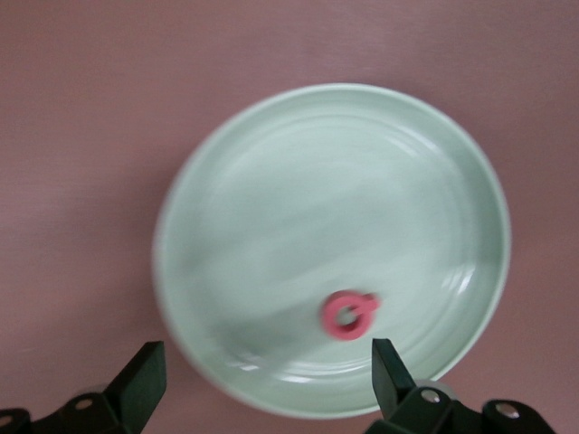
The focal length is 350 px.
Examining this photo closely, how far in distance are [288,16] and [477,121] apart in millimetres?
124

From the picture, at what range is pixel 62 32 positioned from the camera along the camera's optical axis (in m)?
0.180

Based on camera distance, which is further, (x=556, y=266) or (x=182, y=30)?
(x=556, y=266)

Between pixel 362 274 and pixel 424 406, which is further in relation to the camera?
pixel 362 274

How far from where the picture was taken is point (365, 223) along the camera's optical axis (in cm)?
21.3

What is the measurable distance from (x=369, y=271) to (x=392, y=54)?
128 mm

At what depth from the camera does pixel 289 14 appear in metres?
0.186

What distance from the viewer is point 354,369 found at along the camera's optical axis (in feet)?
0.752

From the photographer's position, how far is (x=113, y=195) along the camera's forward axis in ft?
0.661

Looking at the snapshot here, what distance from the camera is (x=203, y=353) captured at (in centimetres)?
20.6

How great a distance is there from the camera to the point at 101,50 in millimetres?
183

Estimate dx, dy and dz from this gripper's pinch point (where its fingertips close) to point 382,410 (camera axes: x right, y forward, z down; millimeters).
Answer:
(45, -32, 13)

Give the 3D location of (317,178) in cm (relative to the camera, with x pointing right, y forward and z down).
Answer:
(1.5, 20.4, -2.3)

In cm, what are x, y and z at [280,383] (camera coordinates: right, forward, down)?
(-0.7, 22.3, 10.6)

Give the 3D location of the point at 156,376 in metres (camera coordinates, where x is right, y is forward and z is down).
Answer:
(-0.054, 0.139, 0.063)

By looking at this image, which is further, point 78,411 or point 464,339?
point 464,339

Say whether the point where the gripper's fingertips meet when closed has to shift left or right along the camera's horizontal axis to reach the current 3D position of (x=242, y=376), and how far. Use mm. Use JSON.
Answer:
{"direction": "left", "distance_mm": 20}

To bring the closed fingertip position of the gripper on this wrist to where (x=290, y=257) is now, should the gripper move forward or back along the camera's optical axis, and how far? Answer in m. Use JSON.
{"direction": "forward", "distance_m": 0.051}

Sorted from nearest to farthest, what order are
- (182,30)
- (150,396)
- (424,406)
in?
(424,406) → (150,396) → (182,30)

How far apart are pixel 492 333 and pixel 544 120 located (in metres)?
0.143

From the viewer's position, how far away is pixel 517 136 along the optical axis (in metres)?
0.210

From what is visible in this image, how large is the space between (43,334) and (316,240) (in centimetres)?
18.1

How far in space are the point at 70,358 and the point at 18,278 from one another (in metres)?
0.060

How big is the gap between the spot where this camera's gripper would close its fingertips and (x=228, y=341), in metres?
0.062

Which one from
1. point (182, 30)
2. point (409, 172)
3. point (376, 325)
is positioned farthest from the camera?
point (376, 325)

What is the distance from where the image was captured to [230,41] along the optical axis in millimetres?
187

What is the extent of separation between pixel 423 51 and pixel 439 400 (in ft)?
0.582
